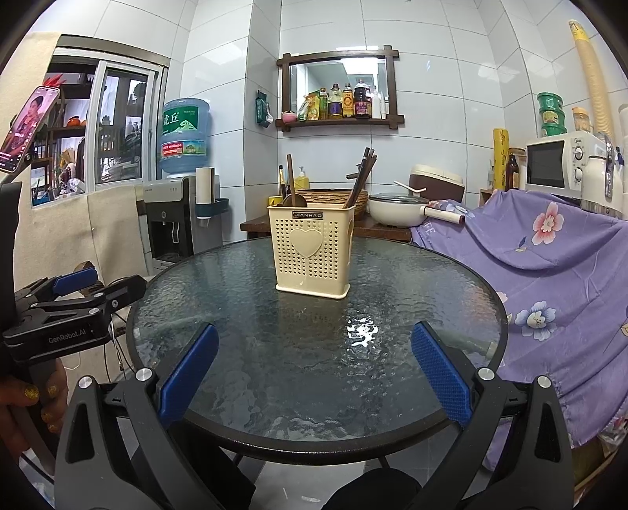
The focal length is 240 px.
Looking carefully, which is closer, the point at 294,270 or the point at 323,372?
the point at 323,372

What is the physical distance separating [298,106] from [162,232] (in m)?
1.12

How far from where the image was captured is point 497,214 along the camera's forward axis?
861mm

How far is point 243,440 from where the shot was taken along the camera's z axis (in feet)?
0.51

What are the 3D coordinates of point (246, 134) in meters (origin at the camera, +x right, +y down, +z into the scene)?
(-0.343, -0.606, 1.101)

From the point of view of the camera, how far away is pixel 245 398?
20.9cm

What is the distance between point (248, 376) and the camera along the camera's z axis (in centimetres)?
24.1

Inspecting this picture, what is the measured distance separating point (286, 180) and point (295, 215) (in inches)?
44.90

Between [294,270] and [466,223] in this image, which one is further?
[466,223]

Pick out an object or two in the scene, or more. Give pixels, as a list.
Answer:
- spoon (293, 184)

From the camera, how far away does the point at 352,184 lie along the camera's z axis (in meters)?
1.40

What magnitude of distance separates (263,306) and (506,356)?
2.181 ft

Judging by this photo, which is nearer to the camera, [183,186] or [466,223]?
[466,223]

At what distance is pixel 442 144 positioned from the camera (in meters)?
1.17

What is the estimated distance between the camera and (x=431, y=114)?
1.13 metres

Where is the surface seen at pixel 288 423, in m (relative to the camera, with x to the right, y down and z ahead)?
(-0.023, 0.156, 0.182)

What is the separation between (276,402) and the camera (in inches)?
8.15

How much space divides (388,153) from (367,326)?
1.23 metres
